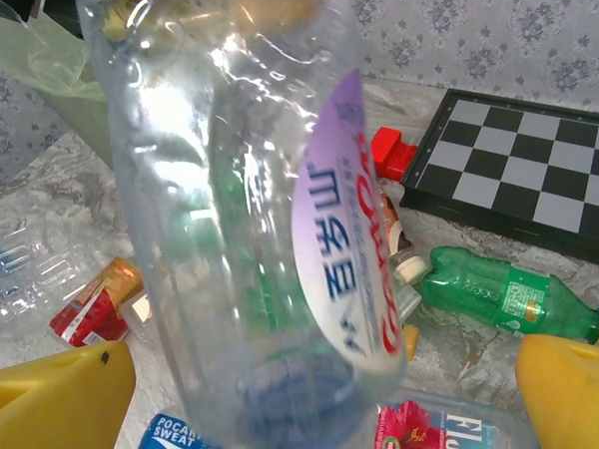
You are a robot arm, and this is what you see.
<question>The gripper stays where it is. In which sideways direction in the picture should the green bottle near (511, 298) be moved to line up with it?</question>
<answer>left</answer>
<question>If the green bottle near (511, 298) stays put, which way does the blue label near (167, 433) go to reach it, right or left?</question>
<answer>right</answer>
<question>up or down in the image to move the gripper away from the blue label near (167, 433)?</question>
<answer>up</answer>
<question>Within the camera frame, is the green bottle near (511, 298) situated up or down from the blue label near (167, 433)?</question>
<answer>up</answer>
